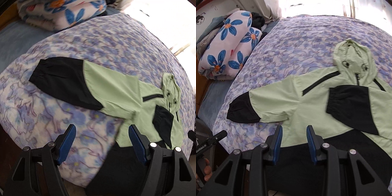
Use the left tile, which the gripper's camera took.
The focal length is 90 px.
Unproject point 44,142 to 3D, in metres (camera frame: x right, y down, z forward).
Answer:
(-0.159, 0.128, 0.216)

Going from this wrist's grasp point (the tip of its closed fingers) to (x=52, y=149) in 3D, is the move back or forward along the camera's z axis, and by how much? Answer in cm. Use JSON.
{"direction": "back", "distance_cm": 6.2}

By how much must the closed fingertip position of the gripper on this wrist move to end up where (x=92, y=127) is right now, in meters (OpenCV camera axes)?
(-0.020, 0.054, 0.159)

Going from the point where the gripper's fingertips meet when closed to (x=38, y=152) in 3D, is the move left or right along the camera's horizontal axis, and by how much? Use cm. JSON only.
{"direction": "left", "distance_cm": 6.1}

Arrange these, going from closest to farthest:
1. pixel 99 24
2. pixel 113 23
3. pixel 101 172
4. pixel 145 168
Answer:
pixel 101 172, pixel 145 168, pixel 99 24, pixel 113 23

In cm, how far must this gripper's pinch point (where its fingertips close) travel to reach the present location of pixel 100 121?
18.1

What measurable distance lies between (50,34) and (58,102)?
1.348 ft

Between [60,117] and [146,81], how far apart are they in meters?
0.467

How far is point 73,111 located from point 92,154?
0.151 m

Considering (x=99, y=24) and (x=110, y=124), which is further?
(x=99, y=24)

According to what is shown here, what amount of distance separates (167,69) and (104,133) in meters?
0.740

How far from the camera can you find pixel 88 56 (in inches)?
15.46

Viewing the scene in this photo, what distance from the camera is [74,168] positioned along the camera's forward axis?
8.53 inches

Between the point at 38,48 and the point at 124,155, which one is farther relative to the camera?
the point at 38,48

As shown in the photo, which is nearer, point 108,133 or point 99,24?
point 108,133

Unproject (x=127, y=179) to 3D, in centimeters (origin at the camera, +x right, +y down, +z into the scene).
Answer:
(10.8, 30.1, 23.3)

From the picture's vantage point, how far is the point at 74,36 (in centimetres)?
41.3

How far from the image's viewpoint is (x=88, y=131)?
10.85 inches

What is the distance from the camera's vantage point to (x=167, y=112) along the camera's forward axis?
432 millimetres

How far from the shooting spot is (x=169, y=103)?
0.490 meters

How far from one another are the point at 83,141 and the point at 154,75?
56.3cm

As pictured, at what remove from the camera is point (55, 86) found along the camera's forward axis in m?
0.284

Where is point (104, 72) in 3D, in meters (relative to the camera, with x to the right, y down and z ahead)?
(0.029, -0.110, 0.386)

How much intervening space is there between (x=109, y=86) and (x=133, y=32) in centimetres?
64.4

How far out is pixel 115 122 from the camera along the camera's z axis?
12.84 inches

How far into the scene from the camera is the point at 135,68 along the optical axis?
1.576 feet

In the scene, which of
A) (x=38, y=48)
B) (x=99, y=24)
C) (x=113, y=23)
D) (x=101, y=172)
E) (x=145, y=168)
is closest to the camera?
(x=101, y=172)
